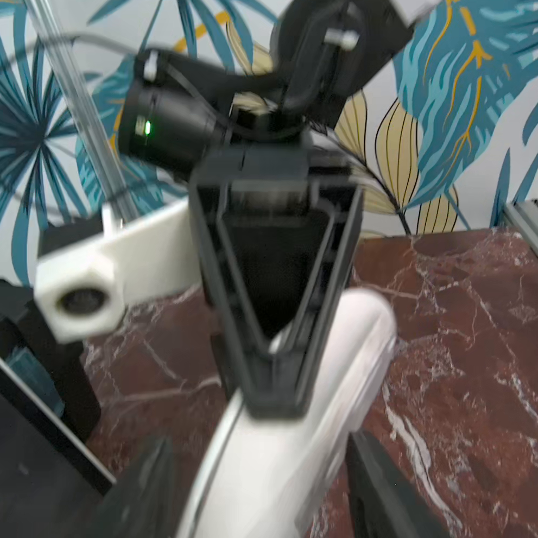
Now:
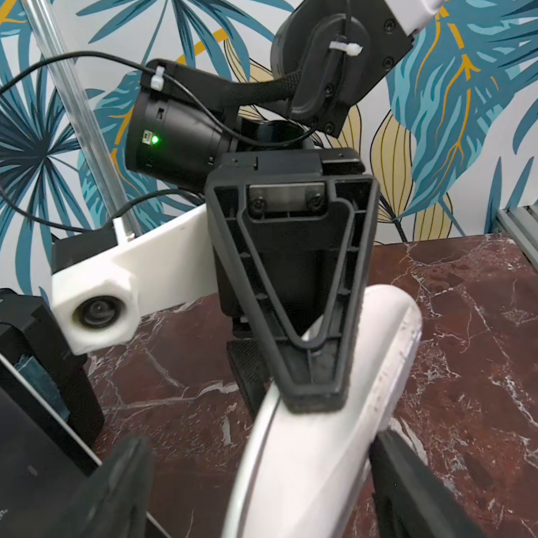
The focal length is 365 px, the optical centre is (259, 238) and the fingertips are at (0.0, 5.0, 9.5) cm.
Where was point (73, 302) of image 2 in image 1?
[56, 291]
